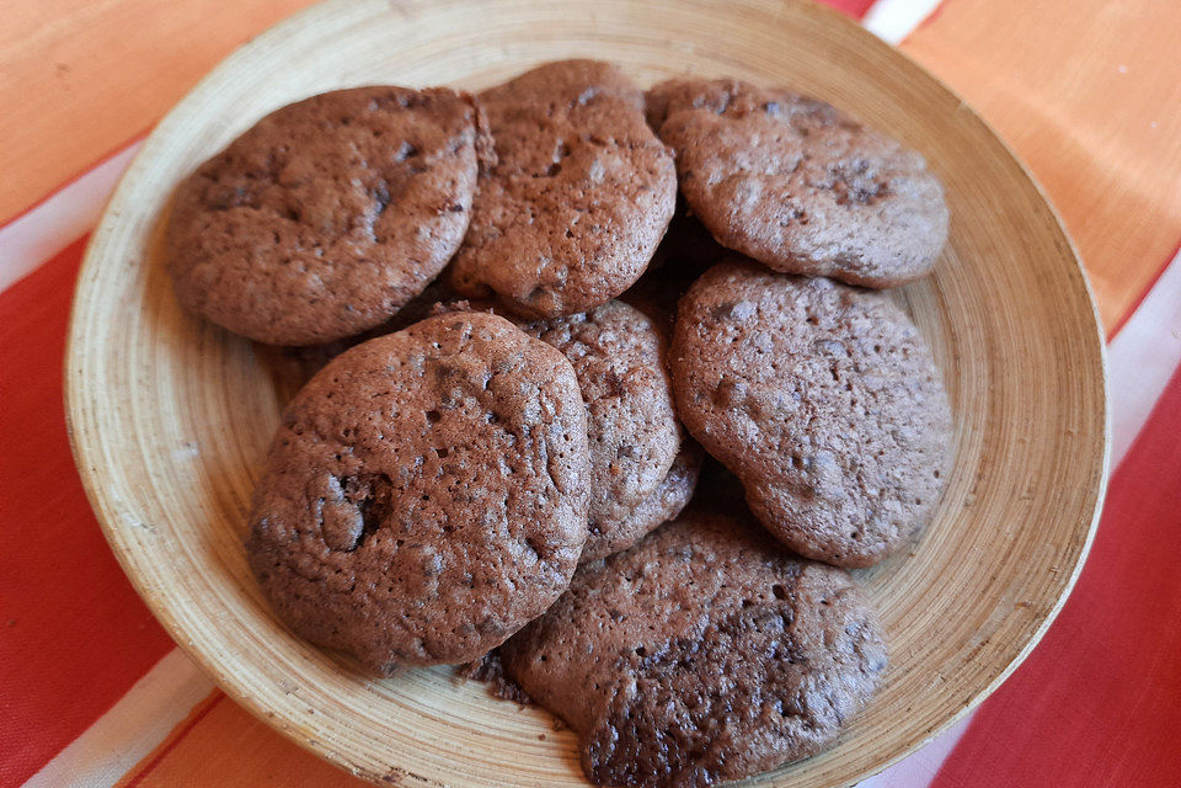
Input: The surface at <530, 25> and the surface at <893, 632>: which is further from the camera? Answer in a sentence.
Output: Of the surface at <530, 25> and the surface at <893, 632>, the one sitting further away is the surface at <530, 25>.
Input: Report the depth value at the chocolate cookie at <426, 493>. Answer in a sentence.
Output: The camera sees the chocolate cookie at <426, 493> at a depth of 0.184 meters.
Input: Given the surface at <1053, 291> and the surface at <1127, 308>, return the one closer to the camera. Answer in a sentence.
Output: For the surface at <1053, 291> versus the surface at <1127, 308>, closer to the camera is the surface at <1053, 291>.
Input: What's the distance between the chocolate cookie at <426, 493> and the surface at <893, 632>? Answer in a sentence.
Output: The distance of the chocolate cookie at <426, 493> from the surface at <893, 632> is about 0.099 meters.
